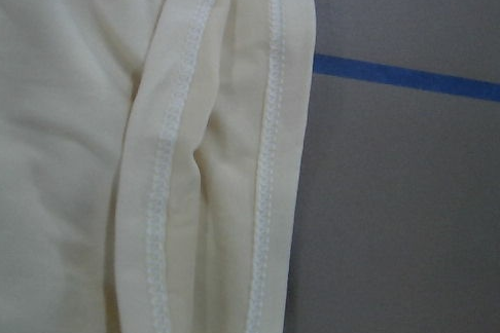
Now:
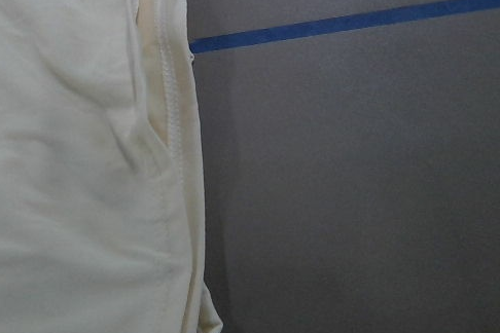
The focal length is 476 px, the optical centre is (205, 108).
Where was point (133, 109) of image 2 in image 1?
[217, 130]
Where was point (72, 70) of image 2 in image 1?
[141, 47]
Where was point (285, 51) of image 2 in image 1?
[412, 107]
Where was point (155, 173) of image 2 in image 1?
[236, 230]
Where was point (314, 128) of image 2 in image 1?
[433, 217]
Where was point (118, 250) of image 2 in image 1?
out of view
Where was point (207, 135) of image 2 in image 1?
[305, 191]
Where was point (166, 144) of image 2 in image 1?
[253, 191]
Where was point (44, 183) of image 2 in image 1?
[79, 212]
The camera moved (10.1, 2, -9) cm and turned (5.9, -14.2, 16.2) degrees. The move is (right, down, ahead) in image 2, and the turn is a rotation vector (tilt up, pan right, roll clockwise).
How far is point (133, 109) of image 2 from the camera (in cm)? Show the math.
In image 1: (217, 130)
Lens distortion: small
Corrected for the turn = (217, 130) rotated by (-5.9, 14.2, -16.2) degrees = (351, 159)
Disparity in x = 351 - 133 = 218 px
Pixels from centre = 351 - 205 = 146 px
Depth = (focal length · move right - pixels from centre · move ahead) / disparity = (476 · 10.1 - 146 · (-9)) / 218 = (4807.6 - (-1314)) / 218 = 6121.6 / 218 = 28.1 cm
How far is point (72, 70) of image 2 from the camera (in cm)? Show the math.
In image 1: (141, 47)
Lens distortion: small
Corrected for the turn = (141, 47) rotated by (-5.9, 14.2, -16.2) degrees = (251, 100)
Disparity in x = 251 - 72 = 179 px
Pixels from centre = 251 - 205 = 46 px
Depth = (focal length · move right - pixels from centre · move ahead) / disparity = (476 · 10.1 - 46 · (-9)) / 179 = (4807.6 - (-414)) / 179 = 5221.6 / 179 = 29.2 cm
